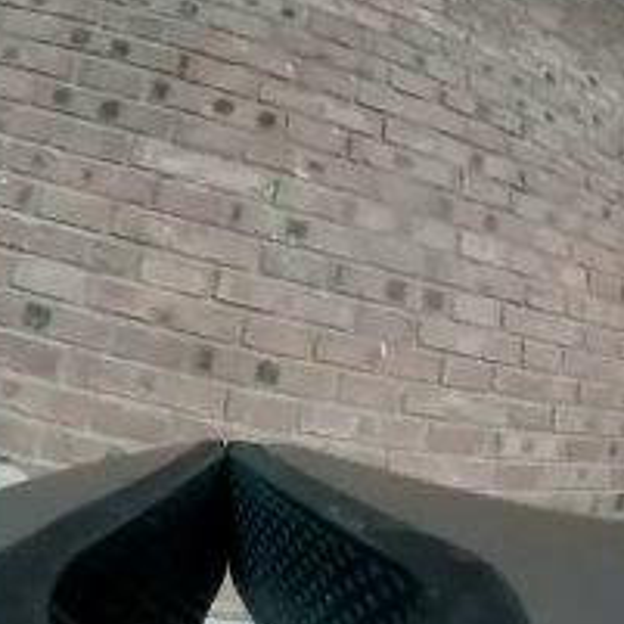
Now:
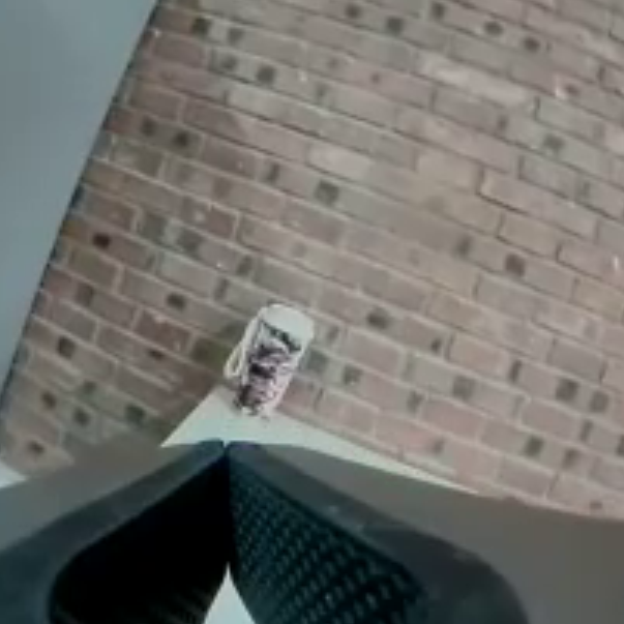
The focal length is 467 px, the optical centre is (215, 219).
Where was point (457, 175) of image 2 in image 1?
[189, 278]
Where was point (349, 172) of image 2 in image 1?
[61, 289]
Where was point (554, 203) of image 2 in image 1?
[304, 295]
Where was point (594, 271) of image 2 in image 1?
[360, 363]
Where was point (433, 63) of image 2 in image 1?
[154, 151]
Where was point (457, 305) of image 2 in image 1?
[206, 429]
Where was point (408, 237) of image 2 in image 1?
[137, 359]
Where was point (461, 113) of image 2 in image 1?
[188, 206]
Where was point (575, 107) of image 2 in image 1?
[320, 185]
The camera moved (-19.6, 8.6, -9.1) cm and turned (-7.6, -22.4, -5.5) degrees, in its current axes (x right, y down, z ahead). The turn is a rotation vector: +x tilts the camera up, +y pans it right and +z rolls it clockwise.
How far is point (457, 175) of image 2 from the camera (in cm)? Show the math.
Same point in image 1: (189, 278)
Lens distortion: too large to triangulate
Depth ≈ 76.8 cm
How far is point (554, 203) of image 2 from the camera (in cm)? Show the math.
Same point in image 1: (304, 295)
Lens distortion: too large to triangulate
Depth ≈ 72.7 cm
